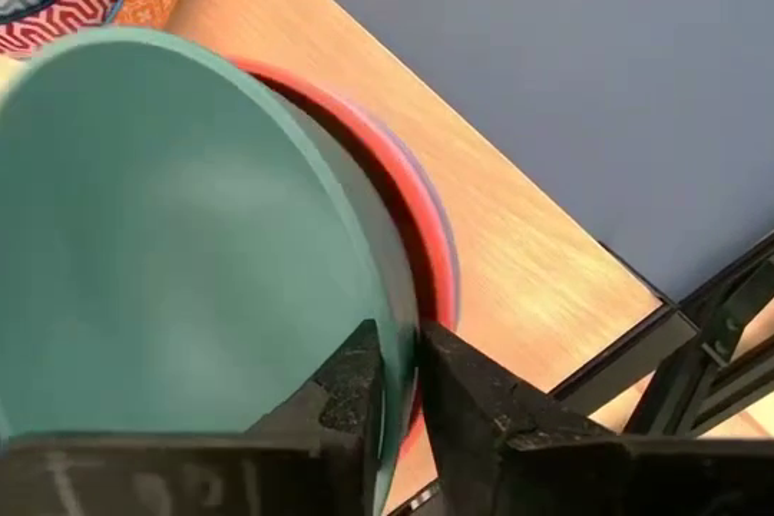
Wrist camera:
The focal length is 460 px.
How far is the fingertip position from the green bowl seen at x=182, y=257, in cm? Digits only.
10.3
